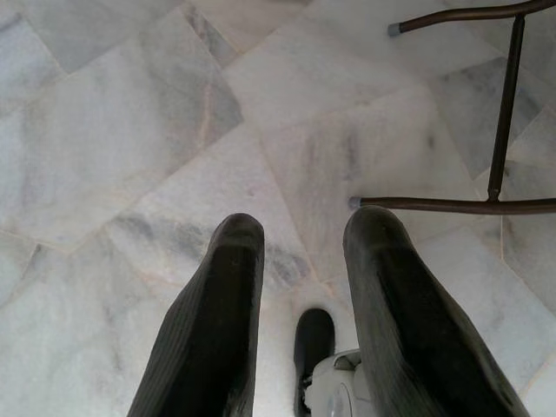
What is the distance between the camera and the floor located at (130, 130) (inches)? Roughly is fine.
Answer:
28 inches or so.
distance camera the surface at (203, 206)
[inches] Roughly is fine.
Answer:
The depth is 27 inches.
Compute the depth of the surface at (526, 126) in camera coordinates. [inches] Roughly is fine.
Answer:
Close to 29 inches.
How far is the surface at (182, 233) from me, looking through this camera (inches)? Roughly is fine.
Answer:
Maybe 26 inches.
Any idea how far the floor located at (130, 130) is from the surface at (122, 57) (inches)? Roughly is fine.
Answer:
Looks like 8 inches.
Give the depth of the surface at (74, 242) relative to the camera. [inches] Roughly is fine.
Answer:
Close to 26 inches.
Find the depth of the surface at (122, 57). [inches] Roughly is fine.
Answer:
I'd estimate 31 inches.
